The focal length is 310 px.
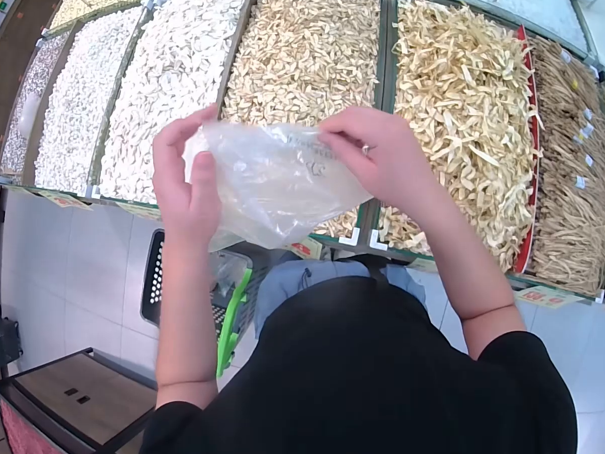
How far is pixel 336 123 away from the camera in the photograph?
0.285 m

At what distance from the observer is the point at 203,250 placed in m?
0.316

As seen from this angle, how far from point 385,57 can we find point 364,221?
452 mm

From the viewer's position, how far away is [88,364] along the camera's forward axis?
4.104ft

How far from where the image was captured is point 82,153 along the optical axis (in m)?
0.795

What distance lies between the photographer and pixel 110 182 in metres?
0.748

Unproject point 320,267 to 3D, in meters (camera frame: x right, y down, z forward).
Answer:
(0.043, 0.094, 0.710)

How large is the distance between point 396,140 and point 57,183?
3.397 feet

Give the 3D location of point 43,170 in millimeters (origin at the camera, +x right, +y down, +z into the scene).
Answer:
(-923, -230, 817)

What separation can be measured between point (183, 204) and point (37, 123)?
1.090 metres

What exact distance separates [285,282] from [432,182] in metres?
0.498

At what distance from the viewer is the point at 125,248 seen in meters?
1.635

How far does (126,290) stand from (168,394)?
161.6cm

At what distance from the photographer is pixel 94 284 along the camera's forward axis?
5.402 ft

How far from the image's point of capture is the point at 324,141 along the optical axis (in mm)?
303

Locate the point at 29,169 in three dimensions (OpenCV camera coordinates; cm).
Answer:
(-99.0, -24.4, 79.4)

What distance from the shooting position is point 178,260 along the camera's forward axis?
0.311 meters
